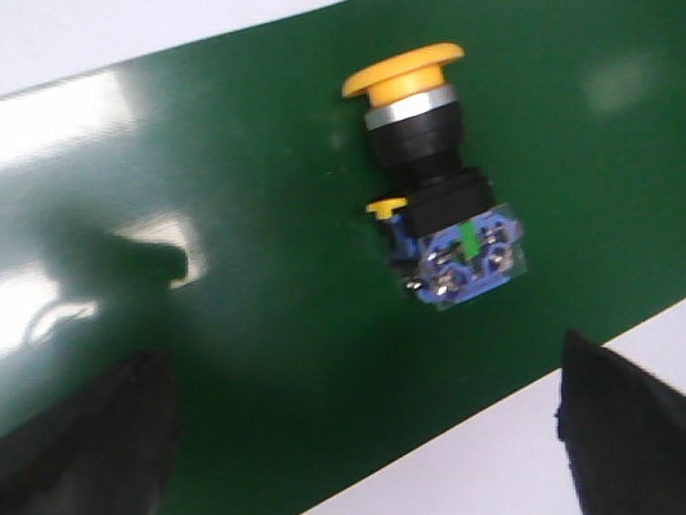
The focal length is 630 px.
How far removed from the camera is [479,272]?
193 mm

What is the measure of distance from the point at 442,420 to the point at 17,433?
0.157 metres

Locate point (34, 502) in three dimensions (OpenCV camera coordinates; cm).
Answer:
(-3.3, 2.6, 7.0)

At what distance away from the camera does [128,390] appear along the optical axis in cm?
9.5

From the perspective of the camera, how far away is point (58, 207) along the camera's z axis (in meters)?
0.180

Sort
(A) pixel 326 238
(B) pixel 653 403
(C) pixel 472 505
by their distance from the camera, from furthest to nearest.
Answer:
(C) pixel 472 505, (A) pixel 326 238, (B) pixel 653 403

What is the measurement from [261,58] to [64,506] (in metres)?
0.147

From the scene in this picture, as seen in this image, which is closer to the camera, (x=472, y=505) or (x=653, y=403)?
(x=653, y=403)

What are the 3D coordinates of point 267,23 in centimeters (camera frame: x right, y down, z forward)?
(-2.3, -7.1, 19.4)

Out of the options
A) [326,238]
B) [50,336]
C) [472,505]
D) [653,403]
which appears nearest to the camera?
[653,403]

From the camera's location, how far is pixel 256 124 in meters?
0.194

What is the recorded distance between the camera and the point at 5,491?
68 millimetres

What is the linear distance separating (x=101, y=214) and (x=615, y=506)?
14.9 cm

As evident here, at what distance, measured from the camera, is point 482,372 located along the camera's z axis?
220mm

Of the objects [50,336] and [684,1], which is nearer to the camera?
[50,336]

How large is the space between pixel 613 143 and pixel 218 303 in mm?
156

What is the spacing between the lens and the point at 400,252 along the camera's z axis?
0.196 meters

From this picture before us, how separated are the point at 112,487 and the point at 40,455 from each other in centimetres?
1.7

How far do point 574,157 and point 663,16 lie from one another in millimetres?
70

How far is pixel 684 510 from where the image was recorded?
7.8 centimetres

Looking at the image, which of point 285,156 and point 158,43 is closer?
point 285,156

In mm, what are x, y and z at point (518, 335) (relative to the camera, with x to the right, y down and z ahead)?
(62, 28, 224)

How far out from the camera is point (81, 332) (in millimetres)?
183
